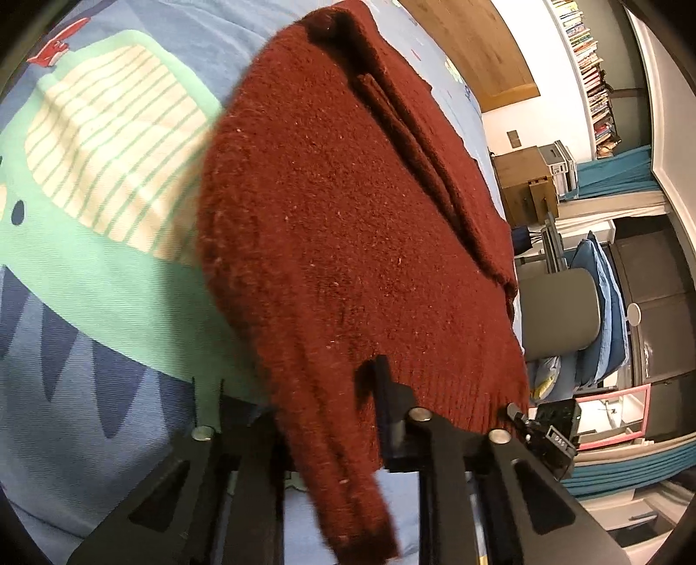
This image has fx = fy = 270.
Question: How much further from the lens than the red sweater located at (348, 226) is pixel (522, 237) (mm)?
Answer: ~1502 millimetres

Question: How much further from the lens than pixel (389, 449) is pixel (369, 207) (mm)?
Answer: ~87 millimetres

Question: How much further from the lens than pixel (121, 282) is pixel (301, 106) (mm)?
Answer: ~56 millimetres

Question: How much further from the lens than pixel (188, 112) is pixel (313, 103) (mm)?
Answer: ~44 millimetres

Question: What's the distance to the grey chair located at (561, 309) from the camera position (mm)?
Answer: ~911 millimetres

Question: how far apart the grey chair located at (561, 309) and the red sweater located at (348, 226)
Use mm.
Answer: ~1223 millimetres

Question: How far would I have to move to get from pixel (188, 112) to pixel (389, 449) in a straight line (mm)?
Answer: ~156 millimetres

